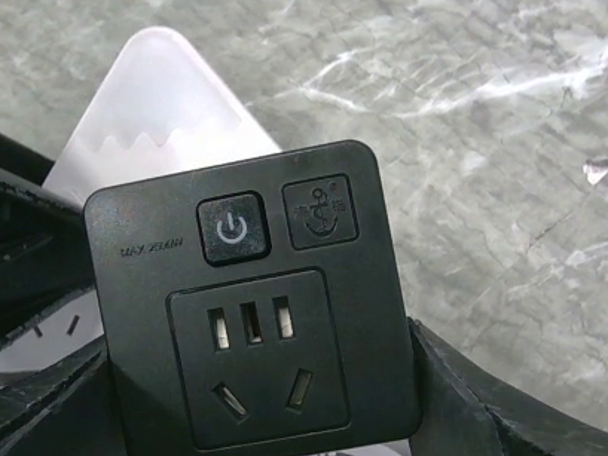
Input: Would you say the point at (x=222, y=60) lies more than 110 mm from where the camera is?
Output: yes
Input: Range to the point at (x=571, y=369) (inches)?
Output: roughly 8.2 in
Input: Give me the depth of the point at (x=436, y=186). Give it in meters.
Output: roughly 0.234 m
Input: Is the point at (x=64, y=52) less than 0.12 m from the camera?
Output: no
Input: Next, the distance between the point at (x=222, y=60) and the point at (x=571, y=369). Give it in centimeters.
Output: roughly 18.8 cm
